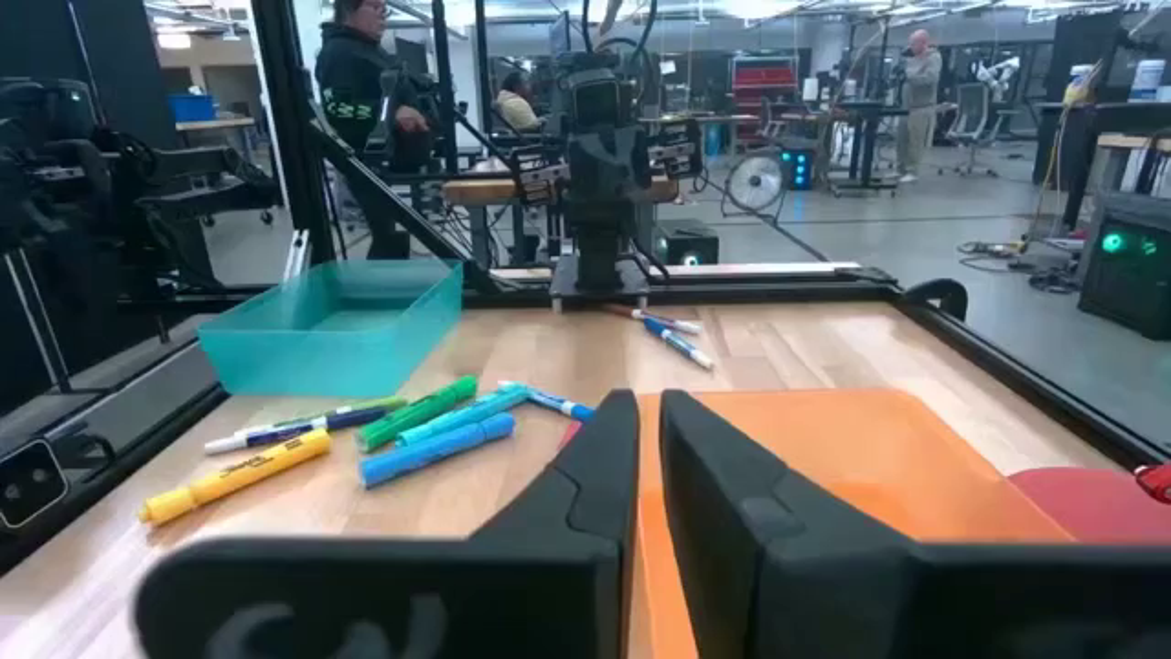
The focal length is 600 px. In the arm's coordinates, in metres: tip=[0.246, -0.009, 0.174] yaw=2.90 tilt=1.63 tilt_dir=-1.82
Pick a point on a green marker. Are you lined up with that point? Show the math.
Green marker: pixel (379, 432)
Where the gripper would land, going straight down: below the image
Offset right in the image ~ -0.168 m
Offset up in the image ~ 0.306 m
Image right, in the arm's axes = (cos(yaw), sin(yaw)) = (cos(2.90), sin(2.90)) = (-0.971, 0.239)
Image up, in the arm's axes = (-sin(yaw), cos(yaw)) = (-0.239, -0.971)
Move = offset right * image right + offset up * image up = -0.168 * (-0.971, 0.239) + 0.306 * (-0.239, -0.971) = (0.090, -0.337) m
New position = tip + move = (0.246, -0.009) + (0.090, -0.337) = (0.336, -0.346) m
Length of the move = sqrt(0.090**2 + (-0.337)**2) = 0.349 m
Lined up (within 0.02 m)? 0.349 >= 0.02, so no
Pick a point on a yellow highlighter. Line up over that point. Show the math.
Yellow highlighter: pixel (302, 447)
Where the gripper would land, going straight down: below the image
Offset right in the image ~ -0.218 m
Offset up in the image ~ 0.286 m
Image right, in the arm's axes = (cos(yaw), sin(yaw)) = (cos(2.90), sin(2.90)) = (-0.971, 0.239)
Image up, in the arm's axes = (-sin(yaw), cos(yaw)) = (-0.239, -0.971)
Move = offset right * image right + offset up * image up = -0.218 * (-0.971, 0.239) + 0.286 * (-0.239, -0.971) = (0.143, -0.330) m
New position = tip + move = (0.246, -0.009) + (0.143, -0.330) = (0.389, -0.339) m
Length of the move = sqrt(0.143**2 + (-0.330)**2) = 0.360 m
Lined up already (within 0.02 m)? 0.360 >= 0.02, so no
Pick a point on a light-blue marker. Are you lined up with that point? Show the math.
Light-blue marker: pixel (408, 458)
Where the gripper would land, going straight down: below the image
Offset right in the image ~ -0.135 m
Offset up in the image ~ 0.267 m
Image right, in the arm's axes = (cos(yaw), sin(yaw)) = (cos(2.90), sin(2.90)) = (-0.971, 0.239)
Image up, in the arm's axes = (-sin(yaw), cos(yaw)) = (-0.239, -0.971)
Move = offset right * image right + offset up * image up = -0.135 * (-0.971, 0.239) + 0.267 * (-0.239, -0.971) = (0.067, -0.292) m
New position = tip + move = (0.246, -0.009) + (0.067, -0.292) = (0.313, -0.301) m
Length of the move = sqrt(0.067**2 + (-0.292)**2) = 0.300 m
Lined up (within 0.02 m)? 0.300 >= 0.02, so no
